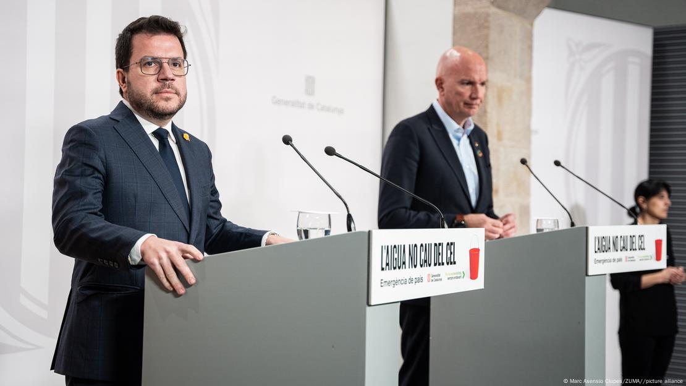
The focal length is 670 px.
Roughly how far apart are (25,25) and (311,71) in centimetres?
172

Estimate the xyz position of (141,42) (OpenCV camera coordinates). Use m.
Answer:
(-0.58, -0.44, 1.95)

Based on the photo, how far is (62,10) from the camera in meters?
2.85

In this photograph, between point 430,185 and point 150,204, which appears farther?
point 430,185

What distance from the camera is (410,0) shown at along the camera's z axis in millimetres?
4586

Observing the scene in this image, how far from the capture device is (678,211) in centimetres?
598

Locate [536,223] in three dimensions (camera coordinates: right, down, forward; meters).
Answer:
(0.75, 0.12, 2.62)

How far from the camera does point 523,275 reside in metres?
2.27

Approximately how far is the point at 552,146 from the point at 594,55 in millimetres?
945

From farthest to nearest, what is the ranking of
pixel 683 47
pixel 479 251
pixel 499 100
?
pixel 683 47 > pixel 499 100 > pixel 479 251

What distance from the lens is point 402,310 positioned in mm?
2801

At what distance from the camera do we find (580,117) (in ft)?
17.5

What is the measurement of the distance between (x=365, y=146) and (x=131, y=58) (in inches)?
103

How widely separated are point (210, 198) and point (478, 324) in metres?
1.00

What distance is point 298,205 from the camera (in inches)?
157

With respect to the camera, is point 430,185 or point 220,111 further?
point 220,111

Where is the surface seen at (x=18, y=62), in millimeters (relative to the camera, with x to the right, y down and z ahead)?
(-1307, -524, 2713)

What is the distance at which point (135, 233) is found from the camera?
1585mm

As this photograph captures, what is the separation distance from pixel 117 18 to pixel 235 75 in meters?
0.72

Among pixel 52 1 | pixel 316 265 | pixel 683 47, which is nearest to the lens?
pixel 316 265

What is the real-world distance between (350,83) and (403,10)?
28.0 inches

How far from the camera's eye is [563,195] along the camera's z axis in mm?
5102

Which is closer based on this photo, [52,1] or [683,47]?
[52,1]
